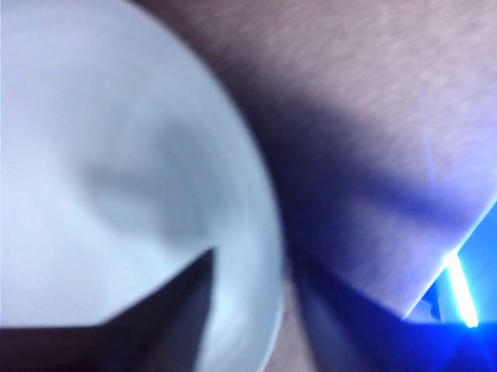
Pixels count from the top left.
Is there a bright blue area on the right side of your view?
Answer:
Yes, there is a bright blue area on the right.
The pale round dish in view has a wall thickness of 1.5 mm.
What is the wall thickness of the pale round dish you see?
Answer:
1.5 mm
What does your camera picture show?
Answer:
It shows a blurry close-up of a pale, plate-like object on a brownish surface, with dark gripper fingers at the bottom and a bright blue glow at the right.
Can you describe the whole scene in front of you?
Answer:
A pale, round, plate-like object fills the left side of the view, resting on a brownish-mauve surface with a dark shadow beside it. Two dark, blurry gripper fingers reach in from the bottom edge. On the right, beyond the edge of the surface, there is a bright blue area with a glowing white streak.
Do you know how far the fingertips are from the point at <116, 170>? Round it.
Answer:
7 centimetres.
